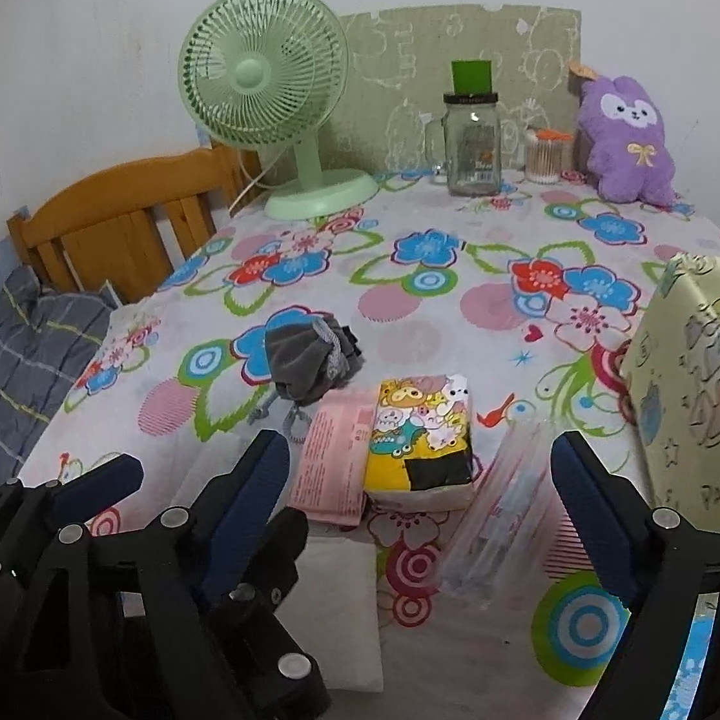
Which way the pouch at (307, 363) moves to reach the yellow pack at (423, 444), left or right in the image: right.
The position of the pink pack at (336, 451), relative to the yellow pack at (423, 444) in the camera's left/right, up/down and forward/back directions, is 4.7 cm to the left, 0.9 cm down and 1.6 cm forward.
